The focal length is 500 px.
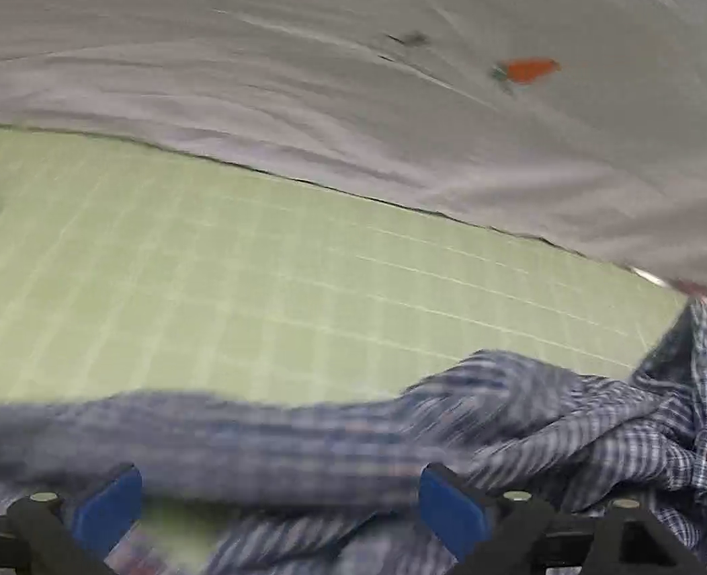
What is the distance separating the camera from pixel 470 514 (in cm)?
10.3

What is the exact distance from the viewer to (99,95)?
0.491m

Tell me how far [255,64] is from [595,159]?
0.378 meters

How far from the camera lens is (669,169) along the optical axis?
1.663 feet

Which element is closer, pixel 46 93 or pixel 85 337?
pixel 85 337

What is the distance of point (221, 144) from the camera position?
0.511 metres

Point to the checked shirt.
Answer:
(517, 422)

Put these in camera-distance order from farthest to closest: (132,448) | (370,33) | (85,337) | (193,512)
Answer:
(370,33) → (85,337) → (193,512) → (132,448)

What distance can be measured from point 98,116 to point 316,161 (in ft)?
0.819

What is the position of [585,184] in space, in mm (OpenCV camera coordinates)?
(269, -124, 538)

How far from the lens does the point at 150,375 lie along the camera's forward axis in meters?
0.305

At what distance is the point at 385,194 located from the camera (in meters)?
0.525

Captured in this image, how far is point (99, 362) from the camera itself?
30.2 centimetres

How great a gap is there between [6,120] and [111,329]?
0.377 m

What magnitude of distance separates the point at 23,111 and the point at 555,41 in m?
0.583

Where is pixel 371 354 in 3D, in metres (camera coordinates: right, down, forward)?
(0.014, 0.049, 0.368)

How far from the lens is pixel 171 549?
22.8cm

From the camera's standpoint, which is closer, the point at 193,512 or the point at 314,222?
the point at 193,512
